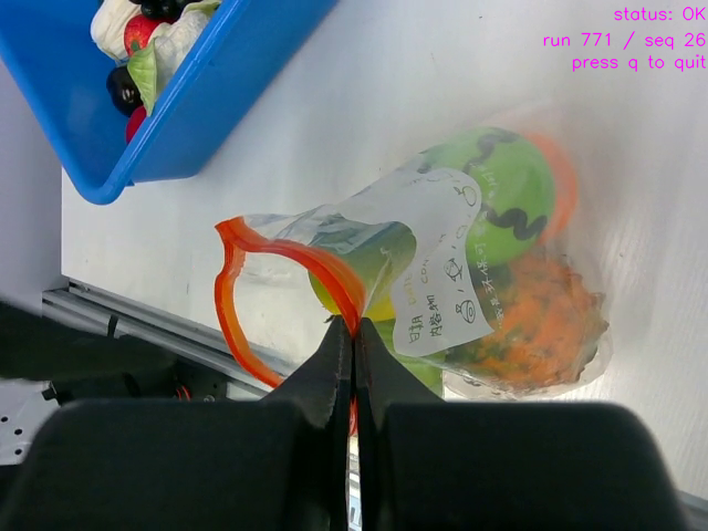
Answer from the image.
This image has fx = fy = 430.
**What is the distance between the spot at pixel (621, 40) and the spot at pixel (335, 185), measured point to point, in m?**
0.263 m

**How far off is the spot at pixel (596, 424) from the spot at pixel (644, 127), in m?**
0.361 m

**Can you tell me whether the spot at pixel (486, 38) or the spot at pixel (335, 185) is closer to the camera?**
The spot at pixel (486, 38)

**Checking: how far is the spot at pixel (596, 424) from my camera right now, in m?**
0.033 m

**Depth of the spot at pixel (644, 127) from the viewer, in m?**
0.316 m

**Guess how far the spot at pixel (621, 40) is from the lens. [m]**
0.317 m

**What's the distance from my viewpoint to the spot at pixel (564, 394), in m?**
0.354 m

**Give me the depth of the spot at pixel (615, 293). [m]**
0.335 m

